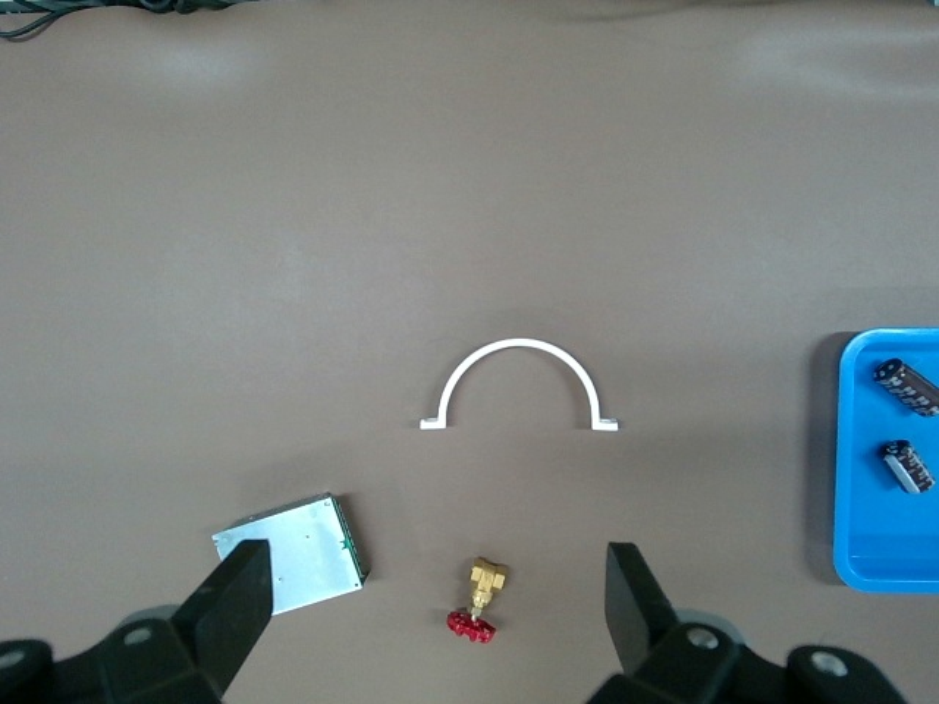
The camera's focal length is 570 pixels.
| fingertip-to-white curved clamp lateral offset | left by 33 millimetres |
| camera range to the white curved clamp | 573 millimetres |
